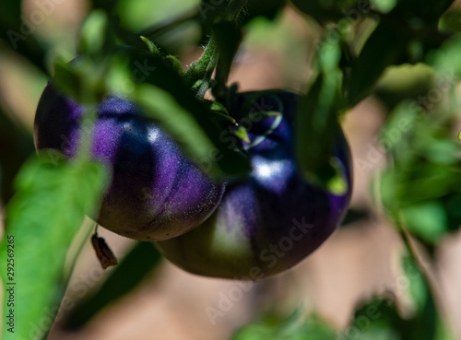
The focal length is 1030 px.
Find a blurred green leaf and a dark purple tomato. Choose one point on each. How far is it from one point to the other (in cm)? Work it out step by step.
Blurred green leaf: pixel (321, 124), depth ≈ 32.1 cm
Dark purple tomato: pixel (265, 205), depth ≈ 34.5 cm
Difference in the image plane ≈ 3.1 cm
Depth difference = 34.5 - 32.1 = 2.4 cm
Distance = sqrt(difference in the image plane^2 + depth difference^2) = sqrt(3.1^2 + 2.4^2) = 3.9 cm
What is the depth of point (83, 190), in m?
0.271
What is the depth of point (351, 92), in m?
0.353
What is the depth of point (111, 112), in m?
0.301
